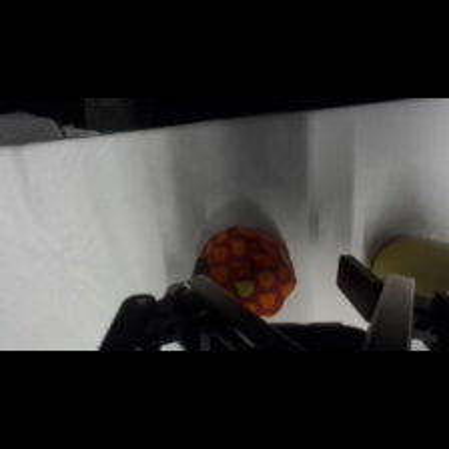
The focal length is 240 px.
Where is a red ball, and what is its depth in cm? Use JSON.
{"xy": [245, 271], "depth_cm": 15.4}
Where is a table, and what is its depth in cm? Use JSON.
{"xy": [91, 231], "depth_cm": 19.3}
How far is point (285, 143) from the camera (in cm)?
18.2
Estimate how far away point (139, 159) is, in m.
0.182
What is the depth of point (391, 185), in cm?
19.2
